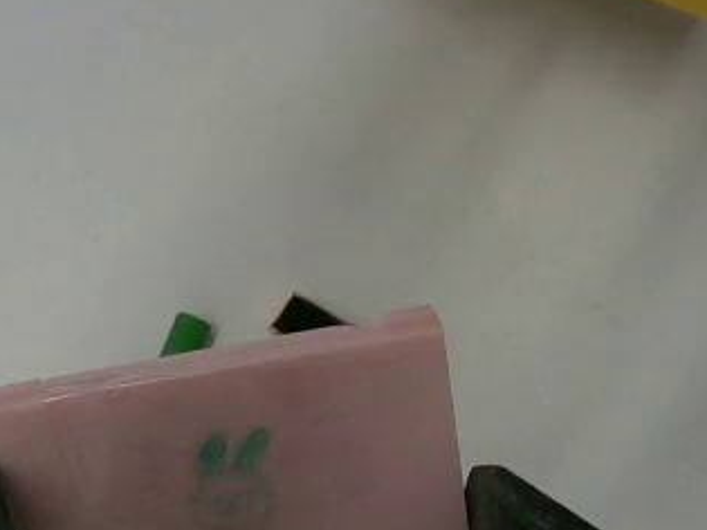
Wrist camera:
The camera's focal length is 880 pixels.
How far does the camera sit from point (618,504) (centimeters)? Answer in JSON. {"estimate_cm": 39.4}
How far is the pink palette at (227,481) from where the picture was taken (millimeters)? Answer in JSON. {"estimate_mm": 132}
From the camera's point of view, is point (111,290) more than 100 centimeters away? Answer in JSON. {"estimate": false}
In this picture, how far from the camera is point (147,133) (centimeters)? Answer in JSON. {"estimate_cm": 47.8}
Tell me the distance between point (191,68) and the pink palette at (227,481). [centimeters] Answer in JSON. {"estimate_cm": 39.2}
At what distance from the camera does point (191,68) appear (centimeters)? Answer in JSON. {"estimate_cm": 49.1}
